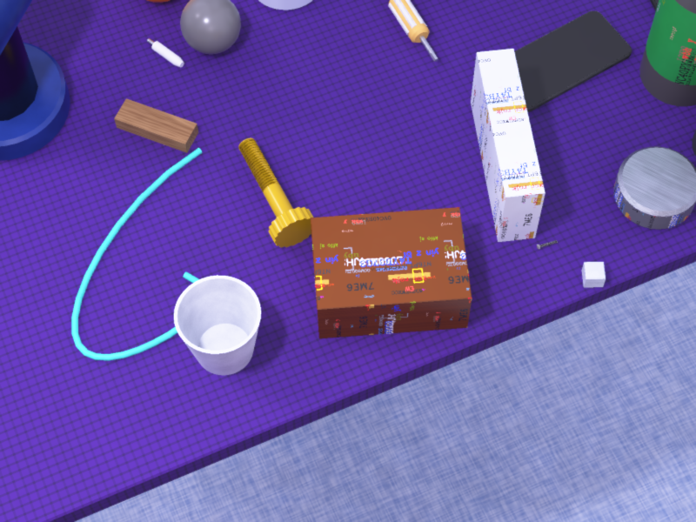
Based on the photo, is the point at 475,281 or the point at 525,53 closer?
the point at 475,281

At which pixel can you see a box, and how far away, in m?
(391, 272), 1.348 m

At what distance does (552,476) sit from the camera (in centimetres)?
227.3

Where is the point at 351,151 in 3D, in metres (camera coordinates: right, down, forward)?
(0.004, -0.117, 1.494)

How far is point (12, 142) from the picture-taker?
1465mm

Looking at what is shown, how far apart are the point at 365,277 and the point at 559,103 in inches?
13.23

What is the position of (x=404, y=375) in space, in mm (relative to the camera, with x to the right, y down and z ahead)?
(56, 113, 1378)

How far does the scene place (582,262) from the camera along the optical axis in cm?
142.8

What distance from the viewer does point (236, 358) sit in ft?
4.360

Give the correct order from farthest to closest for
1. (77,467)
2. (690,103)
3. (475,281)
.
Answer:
1. (690,103)
2. (475,281)
3. (77,467)

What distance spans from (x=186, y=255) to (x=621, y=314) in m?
1.172

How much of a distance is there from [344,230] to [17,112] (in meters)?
0.383

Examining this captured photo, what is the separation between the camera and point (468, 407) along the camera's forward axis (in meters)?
2.332

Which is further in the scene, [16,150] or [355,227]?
[16,150]

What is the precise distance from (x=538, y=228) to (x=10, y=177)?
562mm

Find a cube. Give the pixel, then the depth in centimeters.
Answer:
(593, 274), 139.9 centimeters

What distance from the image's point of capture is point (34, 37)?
1570 millimetres

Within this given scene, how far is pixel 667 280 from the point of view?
2.442 meters

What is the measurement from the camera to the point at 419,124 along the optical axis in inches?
59.44
